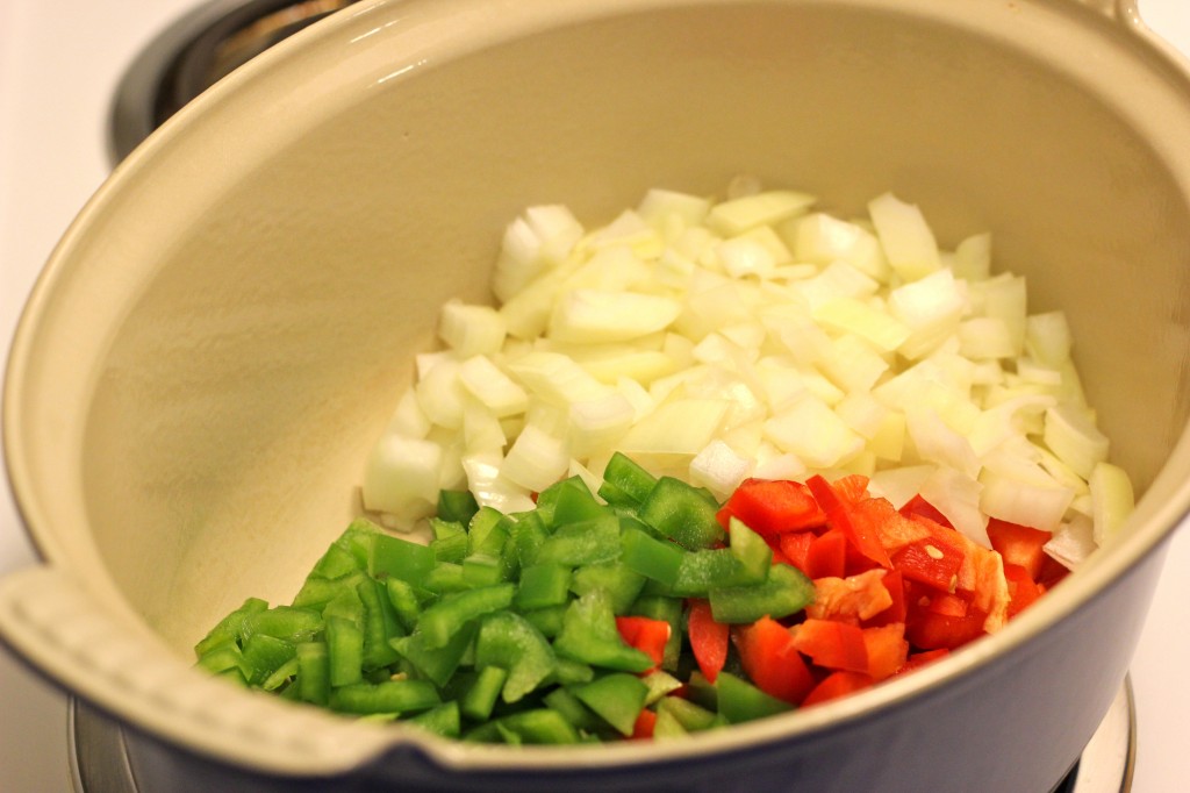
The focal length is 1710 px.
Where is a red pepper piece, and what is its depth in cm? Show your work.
Location: (773, 507)
Endpoints: (724, 505), (822, 509)
Size in pixels = sqrt((822 - 724)^2 + (509 - 505)^2) = 98 px
Real size: about 1.8 cm
Distance from the camera = focal length * real size / size in pixels = 1710 * 1.8 / 98 = 31.4 cm
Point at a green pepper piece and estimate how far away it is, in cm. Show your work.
Location: (385, 697)
Endpoints: (330, 700), (438, 695)
Size in pixels = sqrt((438 - 330)^2 + (700 - 695)^2) = 108 px
Real size: about 1.9 cm
Distance from the camera = focal length * real size / size in pixels = 1710 * 1.9 / 108 = 30.1 cm
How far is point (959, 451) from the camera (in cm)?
34.9
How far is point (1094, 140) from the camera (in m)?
0.35
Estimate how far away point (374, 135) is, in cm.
36.3
